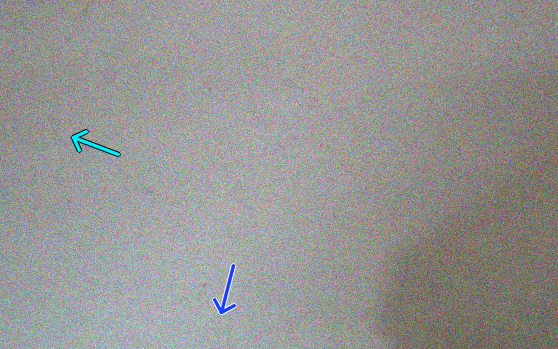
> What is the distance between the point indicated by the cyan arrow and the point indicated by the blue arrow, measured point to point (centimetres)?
6.4
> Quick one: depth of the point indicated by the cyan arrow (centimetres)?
15.2
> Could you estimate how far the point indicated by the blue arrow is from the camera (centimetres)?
13.5
